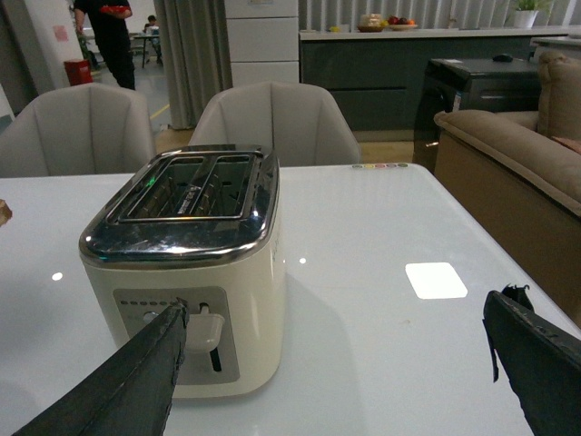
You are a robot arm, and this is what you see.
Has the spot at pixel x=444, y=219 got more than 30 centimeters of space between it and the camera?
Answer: Yep
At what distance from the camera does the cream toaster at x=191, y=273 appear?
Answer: 25.4 centimeters
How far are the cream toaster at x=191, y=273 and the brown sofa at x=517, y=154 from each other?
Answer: 132.7 centimeters
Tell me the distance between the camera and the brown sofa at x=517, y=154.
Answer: 123.7 centimeters
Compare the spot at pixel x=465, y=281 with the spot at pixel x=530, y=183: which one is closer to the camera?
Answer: The spot at pixel x=465, y=281
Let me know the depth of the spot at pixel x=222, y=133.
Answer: 102.8 centimeters
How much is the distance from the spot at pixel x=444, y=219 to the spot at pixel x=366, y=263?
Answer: 21.1 centimeters
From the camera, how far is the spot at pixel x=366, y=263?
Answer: 55.2 centimeters
